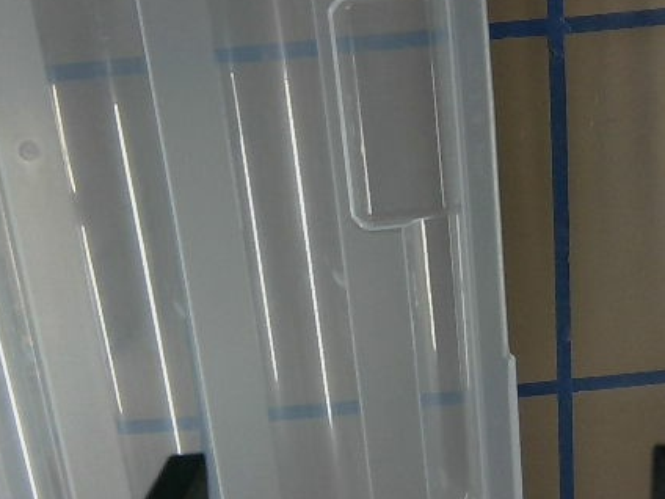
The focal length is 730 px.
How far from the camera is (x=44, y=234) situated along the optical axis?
0.450 m

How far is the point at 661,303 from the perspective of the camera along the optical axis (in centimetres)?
47.6

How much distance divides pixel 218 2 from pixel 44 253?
184 millimetres

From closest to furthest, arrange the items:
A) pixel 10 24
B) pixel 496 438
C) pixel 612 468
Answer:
pixel 496 438 < pixel 10 24 < pixel 612 468

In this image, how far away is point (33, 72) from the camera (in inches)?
16.78

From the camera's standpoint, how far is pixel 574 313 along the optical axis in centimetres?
48.0

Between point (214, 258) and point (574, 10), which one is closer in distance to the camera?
point (574, 10)

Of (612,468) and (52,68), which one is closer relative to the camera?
(52,68)

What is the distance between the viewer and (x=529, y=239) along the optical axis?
0.466m

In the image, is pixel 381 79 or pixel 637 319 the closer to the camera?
pixel 381 79

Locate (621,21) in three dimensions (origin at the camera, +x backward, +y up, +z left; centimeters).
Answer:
(-42.1, 13.7, -17.3)

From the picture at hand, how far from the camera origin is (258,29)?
429 mm

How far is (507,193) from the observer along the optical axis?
1.499 feet

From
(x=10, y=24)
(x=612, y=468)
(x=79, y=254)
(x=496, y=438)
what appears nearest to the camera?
(x=496, y=438)

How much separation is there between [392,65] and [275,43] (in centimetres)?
7.2

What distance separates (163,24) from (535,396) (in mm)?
341

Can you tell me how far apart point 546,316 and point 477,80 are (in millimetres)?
242

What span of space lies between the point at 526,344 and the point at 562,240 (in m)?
0.075

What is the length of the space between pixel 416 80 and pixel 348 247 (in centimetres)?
11.0

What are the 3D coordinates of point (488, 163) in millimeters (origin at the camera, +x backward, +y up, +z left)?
(-291, 35, -63)

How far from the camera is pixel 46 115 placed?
435mm

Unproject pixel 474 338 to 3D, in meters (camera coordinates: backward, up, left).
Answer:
(-0.310, -0.038, -0.060)

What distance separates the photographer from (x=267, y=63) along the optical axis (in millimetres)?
434
